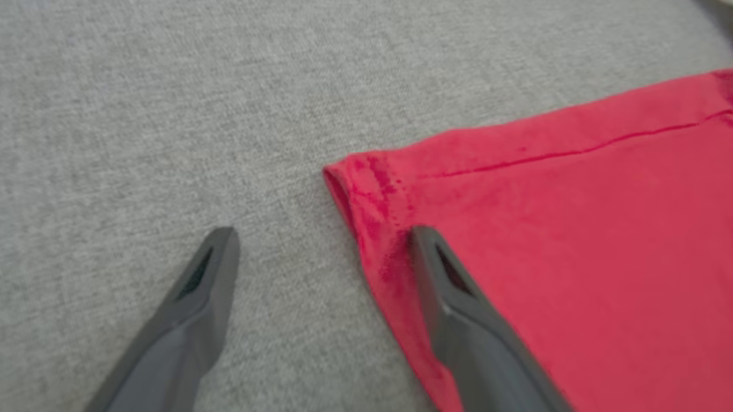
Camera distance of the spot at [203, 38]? Around 123mm.
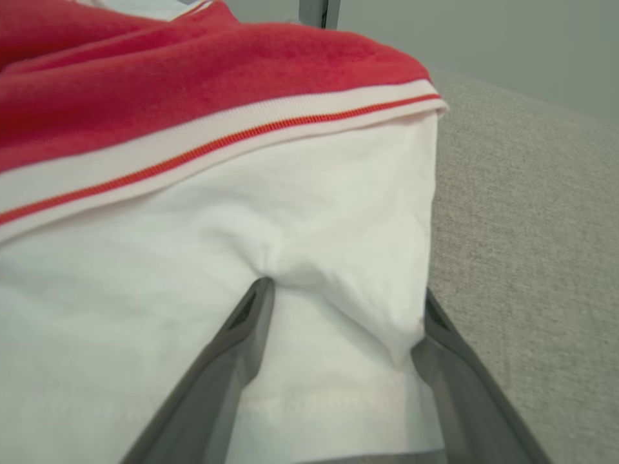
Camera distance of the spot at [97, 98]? Around 99mm.
